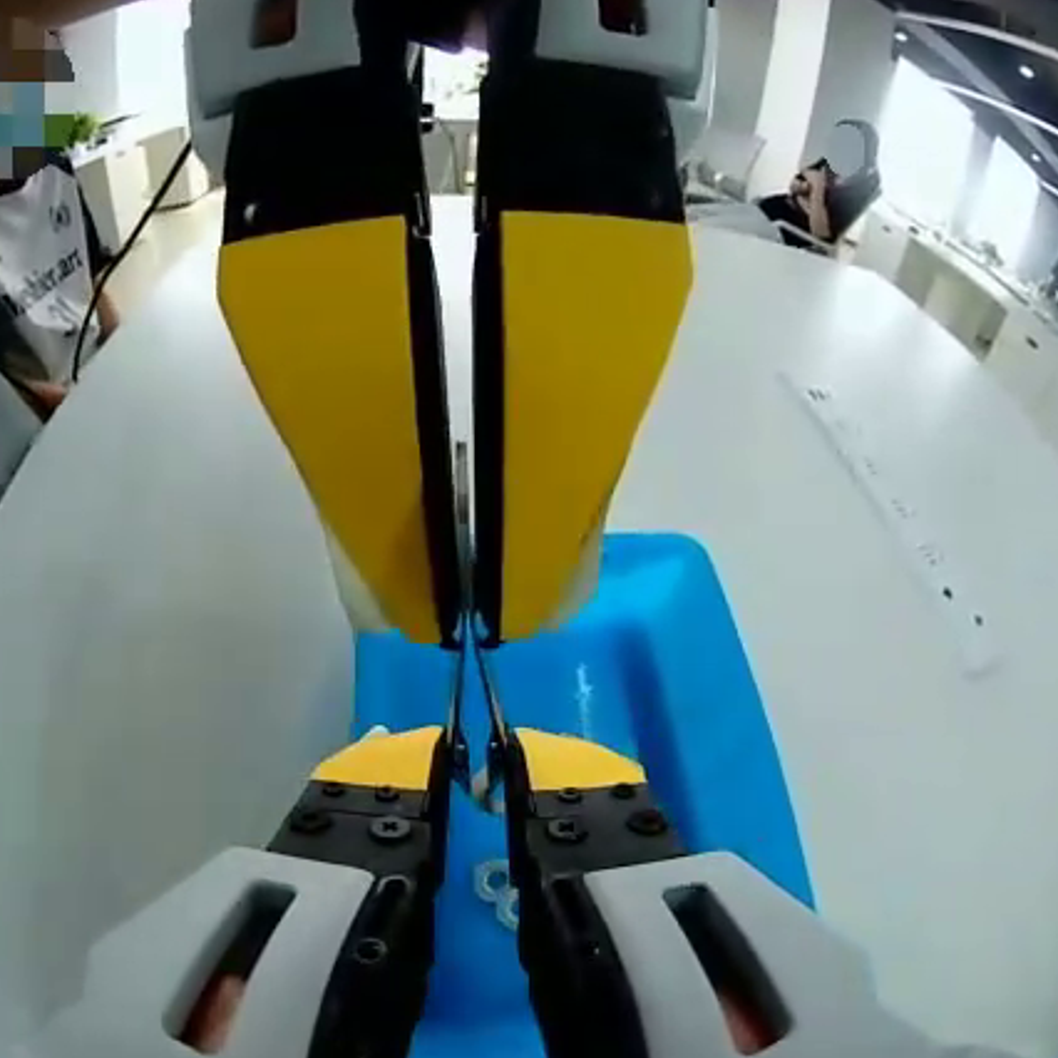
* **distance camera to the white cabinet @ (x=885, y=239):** 200.5 centimeters
